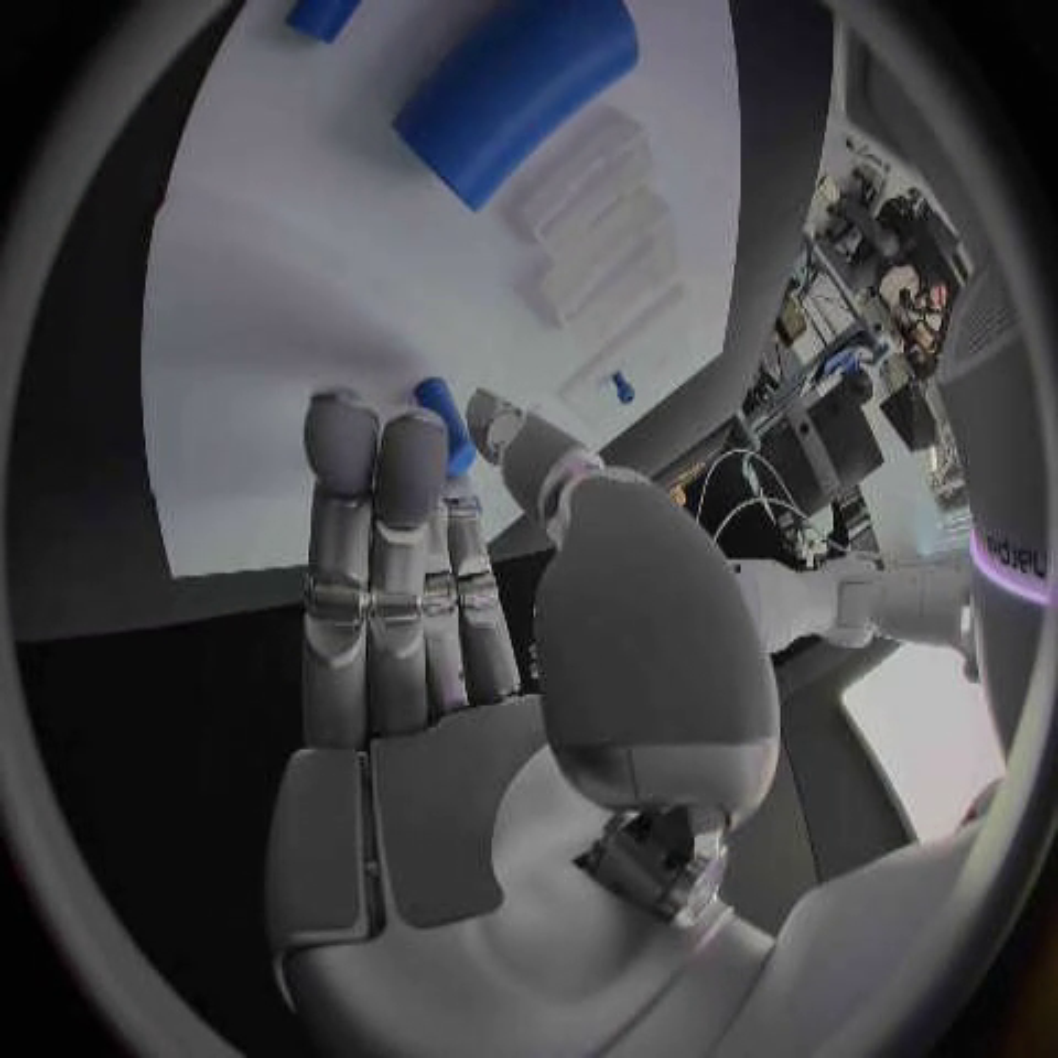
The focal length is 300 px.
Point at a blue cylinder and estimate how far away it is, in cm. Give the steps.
Position in the image: (435, 395)
Edge pixels: (427, 379), (466, 471)
Apparent size = sqrt((466 - 427)^2 + (471 - 379)^2) = 100 px
Actual size ≈ 4.1 cm
Depth = focal length * actual size / apparent size = 300 * 4.1 / 100 = 12.3 cm
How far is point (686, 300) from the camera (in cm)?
17.9
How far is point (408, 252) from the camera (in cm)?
8.7
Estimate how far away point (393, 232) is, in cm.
7.9
